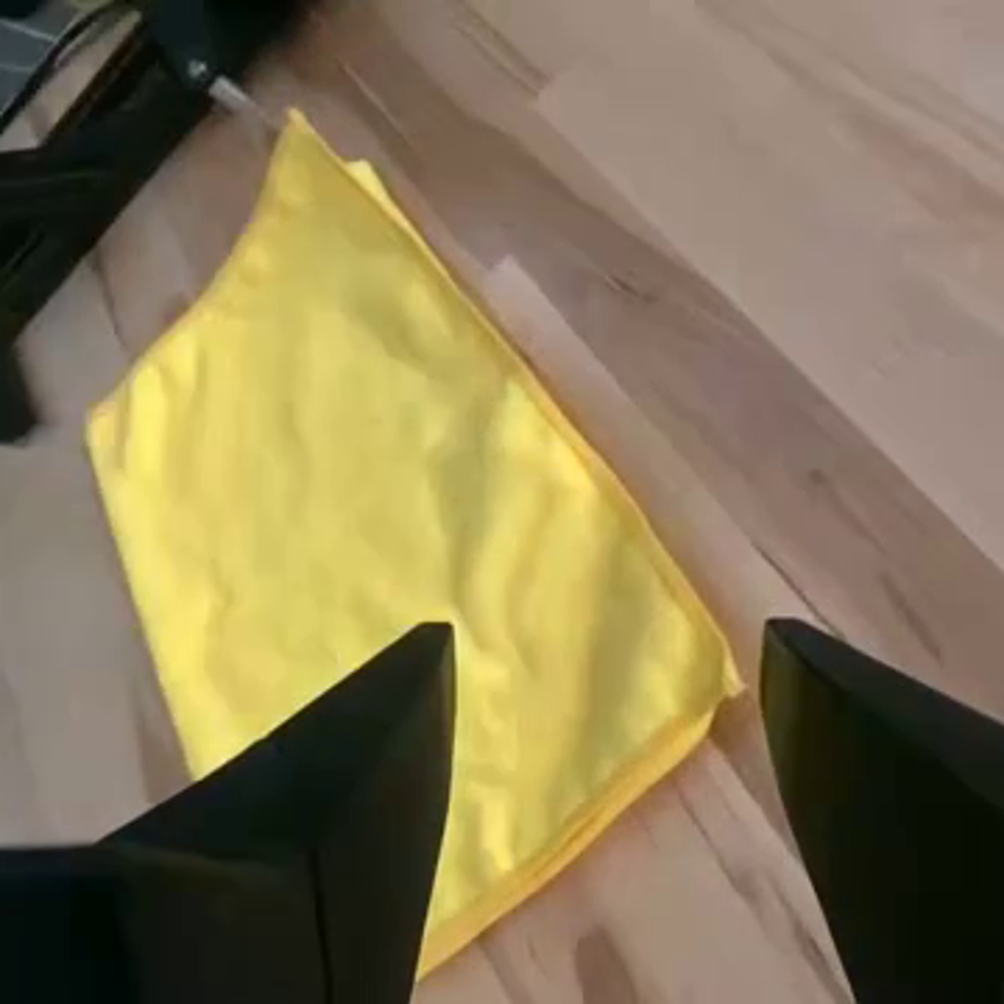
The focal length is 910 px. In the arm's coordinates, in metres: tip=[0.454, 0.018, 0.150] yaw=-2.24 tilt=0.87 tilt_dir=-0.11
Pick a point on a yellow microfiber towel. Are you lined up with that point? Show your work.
Yellow microfiber towel: at (358, 486)
Going straight down, the gripper lands at: (890, 748)
Error right in the picture: about -0.180 m
Error up in the picture: about 0.103 m
Picture right, in the arm's axes = (cos(yaw), sin(yaw)) = (cos(-2.24), sin(-2.24)) = (-0.620, -0.784)
Picture up, in the arm's axes = (-sin(yaw), cos(yaw)) = (0.784, -0.620)
Move = error right * picture right + error up * picture up = -0.180 * (-0.620, -0.784) + 0.103 * (0.784, -0.620) = (0.192, 0.077) m
Goal = tip + move = (0.454, 0.018) + (0.192, 0.077) = (0.646, 0.095) m
Length of the move = sqrt(0.192^2 + 0.077^2) = 0.207 m
Lined up (within 0.02 m)? 0.207 >= 0.02, so no
